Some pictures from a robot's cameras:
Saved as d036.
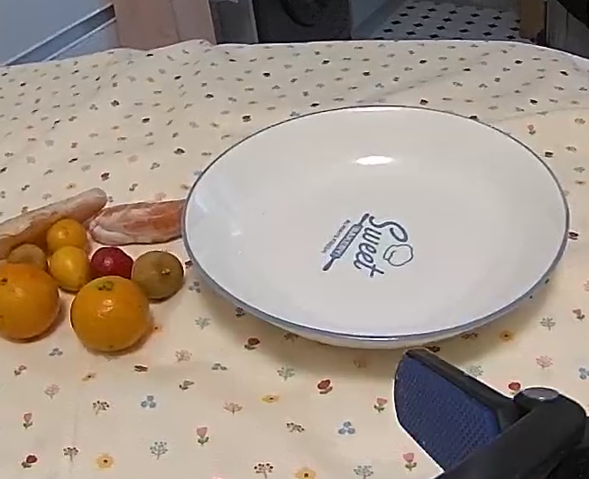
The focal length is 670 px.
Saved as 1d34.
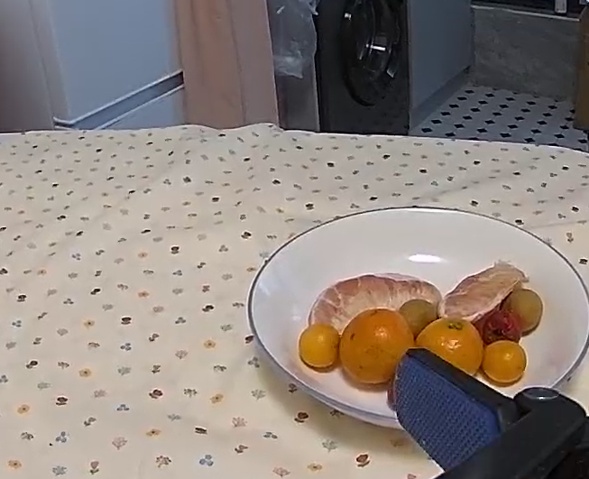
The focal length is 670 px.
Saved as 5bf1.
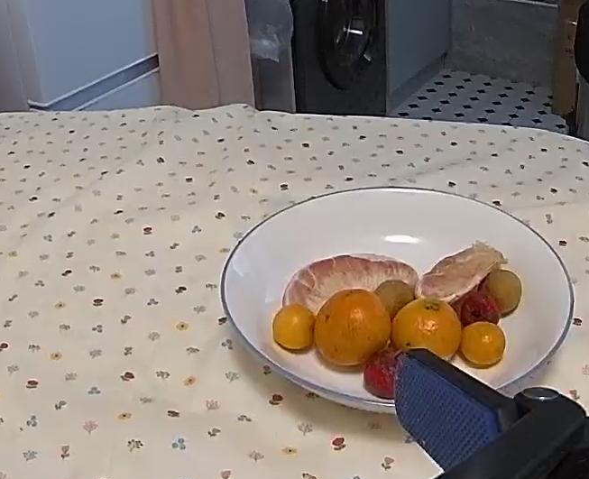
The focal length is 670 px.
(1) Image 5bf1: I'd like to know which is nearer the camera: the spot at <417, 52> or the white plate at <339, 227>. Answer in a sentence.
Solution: It looks like the white plate at <339, 227> is nearer.
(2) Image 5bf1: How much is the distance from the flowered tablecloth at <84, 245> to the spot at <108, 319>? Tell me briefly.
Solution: 0.094 m or so.
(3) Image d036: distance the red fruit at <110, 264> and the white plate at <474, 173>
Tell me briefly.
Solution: ~0.220 m
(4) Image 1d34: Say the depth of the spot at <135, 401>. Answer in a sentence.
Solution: It's 0.379 m away.
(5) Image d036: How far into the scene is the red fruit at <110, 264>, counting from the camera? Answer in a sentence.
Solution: It's 0.362 m away.
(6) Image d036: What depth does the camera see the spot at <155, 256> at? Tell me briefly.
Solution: Depth: 0.357 m.
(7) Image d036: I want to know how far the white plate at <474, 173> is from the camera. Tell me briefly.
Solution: Around 0.398 m.
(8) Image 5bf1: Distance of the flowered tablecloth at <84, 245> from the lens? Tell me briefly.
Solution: 0.494 m from the camera.
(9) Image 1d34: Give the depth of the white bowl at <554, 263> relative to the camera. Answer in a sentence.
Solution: I'd estimate 0.416 m.
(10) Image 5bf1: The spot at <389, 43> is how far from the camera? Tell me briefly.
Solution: 2.332 m, roughly.
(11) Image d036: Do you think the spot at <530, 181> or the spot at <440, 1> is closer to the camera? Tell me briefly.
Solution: The spot at <530, 181>, I think.
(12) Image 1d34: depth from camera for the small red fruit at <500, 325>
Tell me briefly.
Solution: Maybe 0.385 m.
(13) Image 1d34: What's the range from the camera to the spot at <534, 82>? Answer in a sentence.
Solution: It's 2.759 m away.
